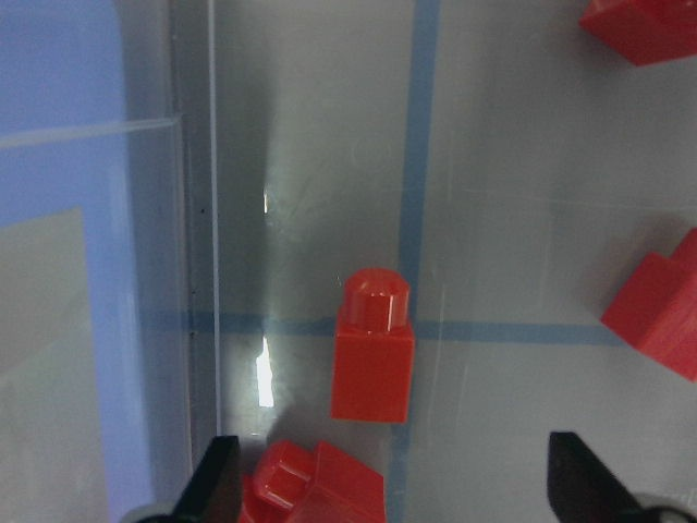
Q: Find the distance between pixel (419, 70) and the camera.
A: About 7.9in.
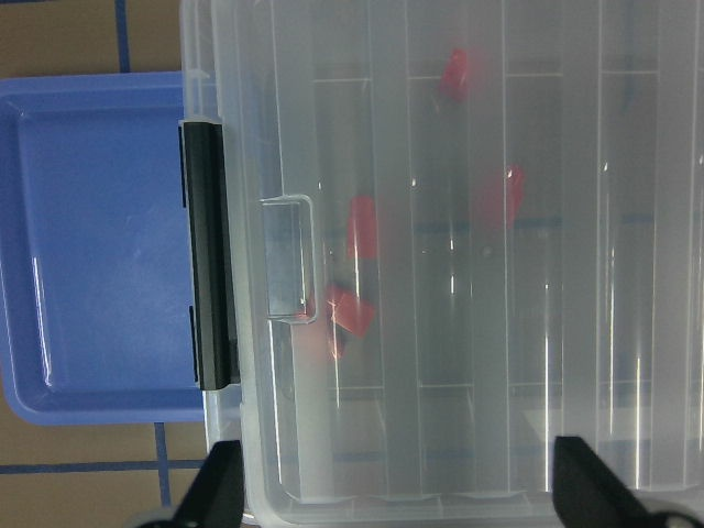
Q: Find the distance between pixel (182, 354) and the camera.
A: About 20.4in.
